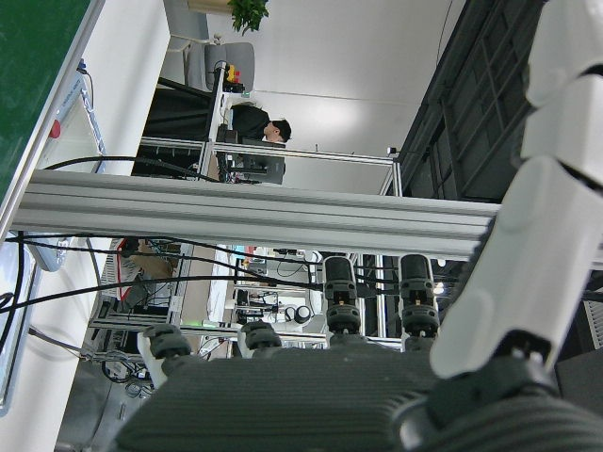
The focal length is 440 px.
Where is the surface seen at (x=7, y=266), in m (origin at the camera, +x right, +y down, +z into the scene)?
(-0.446, 0.056, 0.657)

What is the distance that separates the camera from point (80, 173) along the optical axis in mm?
464

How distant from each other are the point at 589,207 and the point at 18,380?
92.8 cm

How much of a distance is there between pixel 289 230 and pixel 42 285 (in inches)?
23.10

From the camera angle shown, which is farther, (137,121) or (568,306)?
(137,121)

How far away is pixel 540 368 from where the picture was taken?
0.096 meters

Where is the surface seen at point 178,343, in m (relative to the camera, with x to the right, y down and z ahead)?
(-0.062, 0.057, 0.217)

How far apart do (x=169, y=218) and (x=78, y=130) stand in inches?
17.88

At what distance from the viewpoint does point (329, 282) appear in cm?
36.1

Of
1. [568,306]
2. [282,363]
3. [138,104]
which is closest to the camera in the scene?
[568,306]

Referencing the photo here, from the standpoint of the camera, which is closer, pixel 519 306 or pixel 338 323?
pixel 519 306

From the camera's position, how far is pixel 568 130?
0.124 metres

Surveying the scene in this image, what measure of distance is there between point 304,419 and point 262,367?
0.073 ft

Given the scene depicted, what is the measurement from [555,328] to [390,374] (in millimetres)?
44

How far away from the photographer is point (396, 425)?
0.339ft

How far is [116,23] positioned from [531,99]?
43.79 inches

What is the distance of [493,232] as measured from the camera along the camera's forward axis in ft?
0.387

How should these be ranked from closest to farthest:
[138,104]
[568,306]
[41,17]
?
[568,306]
[41,17]
[138,104]

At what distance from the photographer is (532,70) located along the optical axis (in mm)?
189

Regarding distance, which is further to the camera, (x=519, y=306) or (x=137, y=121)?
(x=137, y=121)

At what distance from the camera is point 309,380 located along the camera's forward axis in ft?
0.379

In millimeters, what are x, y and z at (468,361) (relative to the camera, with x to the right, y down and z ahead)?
(39, 31, 103)

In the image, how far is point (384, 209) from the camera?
476 mm
